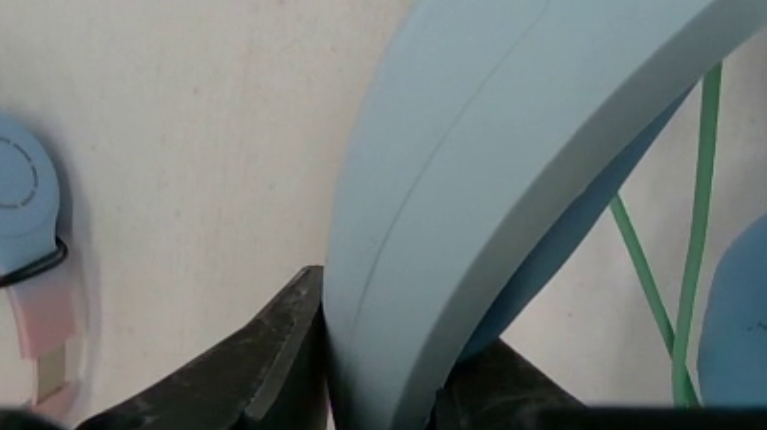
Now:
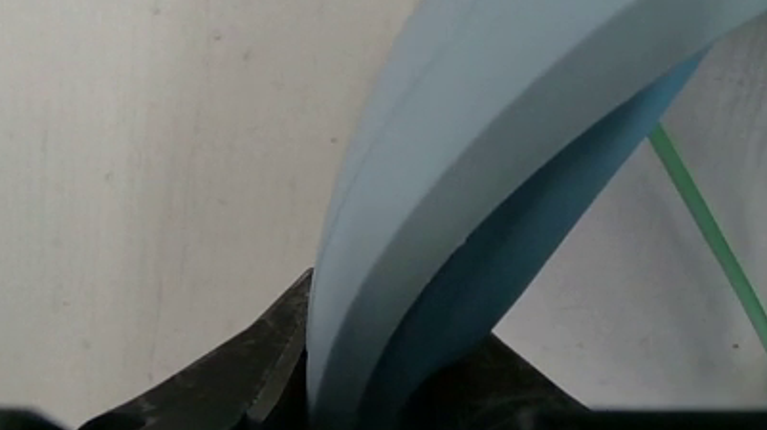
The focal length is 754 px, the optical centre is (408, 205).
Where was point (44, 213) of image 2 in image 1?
[156, 120]
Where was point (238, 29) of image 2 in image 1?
out of view
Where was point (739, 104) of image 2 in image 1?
out of view
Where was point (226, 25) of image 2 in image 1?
out of view
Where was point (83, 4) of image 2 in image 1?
out of view
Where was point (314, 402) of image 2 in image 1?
on the gripper
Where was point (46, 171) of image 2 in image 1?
[158, 91]
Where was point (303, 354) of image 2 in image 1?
on the gripper
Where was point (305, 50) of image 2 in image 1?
out of view
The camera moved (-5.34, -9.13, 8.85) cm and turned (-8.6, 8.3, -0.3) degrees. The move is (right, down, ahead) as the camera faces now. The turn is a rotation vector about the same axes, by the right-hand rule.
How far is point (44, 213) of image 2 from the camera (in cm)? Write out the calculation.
Same point in image 1: (156, 120)
Lens distortion: small
Corrected for the turn = (156, 120) rotated by (8.6, -8.3, 0.3) degrees = (18, -9)
Disparity in y = -9 - 213 = -222 px
Pixels from centre = -9 - 205 = -214 px
Depth = (focal length * move down - pixels from centre * move ahead) / disparity = (754 * (-9.13) - (-214) * 8.85) / (-222) = (-6884.02 - (-1893.9)) / (-222) = -4990.12 / (-222) = 22.5 cm
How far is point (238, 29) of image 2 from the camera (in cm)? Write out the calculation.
Same point in image 1: out of view, so can't triangulate
Depth ≈ 19.5 cm
